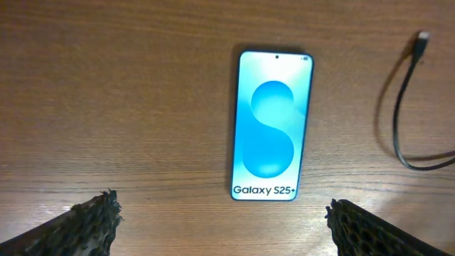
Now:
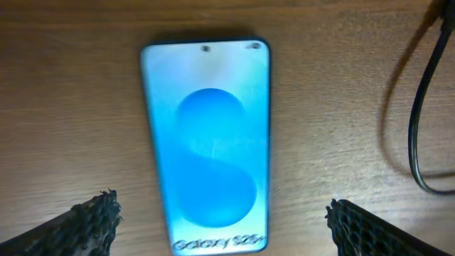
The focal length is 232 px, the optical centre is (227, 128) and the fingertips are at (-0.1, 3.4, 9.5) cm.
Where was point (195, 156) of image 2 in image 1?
[259, 124]
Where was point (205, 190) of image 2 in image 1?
[261, 149]
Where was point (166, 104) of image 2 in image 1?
[248, 88]
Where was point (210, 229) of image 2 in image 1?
[259, 178]
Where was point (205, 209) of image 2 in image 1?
[259, 162]
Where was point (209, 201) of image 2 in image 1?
[262, 157]
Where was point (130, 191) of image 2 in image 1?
[208, 146]
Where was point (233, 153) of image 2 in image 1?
[283, 125]
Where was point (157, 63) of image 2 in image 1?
[247, 62]
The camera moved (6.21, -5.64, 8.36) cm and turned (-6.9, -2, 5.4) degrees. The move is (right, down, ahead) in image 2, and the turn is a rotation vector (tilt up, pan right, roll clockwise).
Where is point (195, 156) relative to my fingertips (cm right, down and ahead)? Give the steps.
In image 1: (259, 124)
Lens distortion: small
Corrected for the turn = (259, 124) rotated by (6.9, 2, -5.4) degrees = (266, 92)
Shift in x = 266 - 195 = 71 px
Pixels from centre = 266 - 227 = 39 px
Depth = (focal length × move right - pixels from centre × move ahead) / shift = (232 × 6.21 - 39 × 8.36) / 71 = (1440.72 - 326.04) / 71 = 1114.68 / 71 = 15.7 cm
Right of the camera = (x - centre x) × depth / focal length = (195 - 227) × 15.7 / 232 = -2.2 cm
Down from the camera = (y - centre y) × depth / focal length = (156 - 128) × 15.7 / 232 = 1.9 cm
Offset = (right, down, depth) - fingertips = (-2.2, 1.9, 15.7) - (-0.1, 3.4, 9.5) = (-2.1, -1.5, 6.2) cm
Would closing now pinch that exact spot? no
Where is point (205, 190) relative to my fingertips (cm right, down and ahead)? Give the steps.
In image 1: (261, 149)
Lens distortion: small
Corrected for the turn = (261, 149) rotated by (6.9, 2, -5.4) degrees = (270, 117)
Shift in y = 117 - 190 = -73 px
Pixels from centre = 117 - 128 = -11 px
Depth = (focal length × move down - pixels from centre × move ahead) / shift = (232 × (-5.64) - (-11) × 8.36) / (-73) = (-1308.48 - (-91.96)) / (-73) = -1216.52 / (-73) = 16.7 cm
Right of the camera = (x - centre x) × depth / focal length = (205 - 227) × 16.7 / 232 = -1.6 cm
Down from the camera = (y - centre y) × depth / focal length = (190 - 128) × 16.7 / 232 = 4.5 cm
Offset = (right, down, depth) - fingertips = (-1.6, 4.5, 16.7) - (-0.1, 3.4, 9.5) = (-1.5, 1.1, 7.2) cm
Would closing now pinch that exact spot? no
